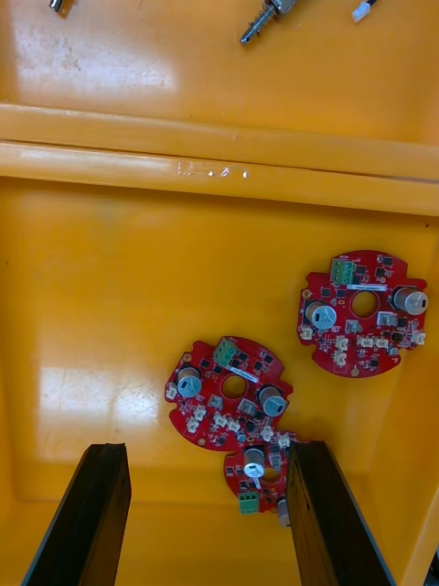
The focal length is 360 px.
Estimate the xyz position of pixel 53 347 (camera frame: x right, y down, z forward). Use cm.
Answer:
(-11.5, 4.6, 26.1)

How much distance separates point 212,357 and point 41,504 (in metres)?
0.21

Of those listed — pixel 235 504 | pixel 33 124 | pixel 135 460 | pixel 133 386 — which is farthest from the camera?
pixel 235 504

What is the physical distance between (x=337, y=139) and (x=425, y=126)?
10.2 centimetres

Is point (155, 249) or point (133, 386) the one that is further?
point (133, 386)

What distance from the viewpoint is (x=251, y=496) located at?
30.3 centimetres

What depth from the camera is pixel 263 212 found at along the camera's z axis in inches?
9.22

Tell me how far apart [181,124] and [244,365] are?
0.17m

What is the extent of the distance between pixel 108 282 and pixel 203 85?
0.451 ft

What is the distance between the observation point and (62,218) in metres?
0.23

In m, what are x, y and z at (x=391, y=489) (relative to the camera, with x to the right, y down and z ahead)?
(0.143, 0.162, 0.280)

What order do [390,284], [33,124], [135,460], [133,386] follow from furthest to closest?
[135,460] → [133,386] → [390,284] → [33,124]

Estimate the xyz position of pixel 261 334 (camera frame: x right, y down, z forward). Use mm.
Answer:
(37, 37, 263)

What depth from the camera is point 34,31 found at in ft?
0.65

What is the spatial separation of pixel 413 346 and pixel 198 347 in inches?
6.11

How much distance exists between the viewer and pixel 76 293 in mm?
248

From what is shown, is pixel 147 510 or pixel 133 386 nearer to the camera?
pixel 133 386

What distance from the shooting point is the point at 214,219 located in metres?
0.23

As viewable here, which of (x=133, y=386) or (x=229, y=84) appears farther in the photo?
(x=133, y=386)

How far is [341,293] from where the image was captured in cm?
24.6

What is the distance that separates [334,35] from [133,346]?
234mm

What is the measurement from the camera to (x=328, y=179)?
0.546ft

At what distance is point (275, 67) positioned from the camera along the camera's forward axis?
207 millimetres
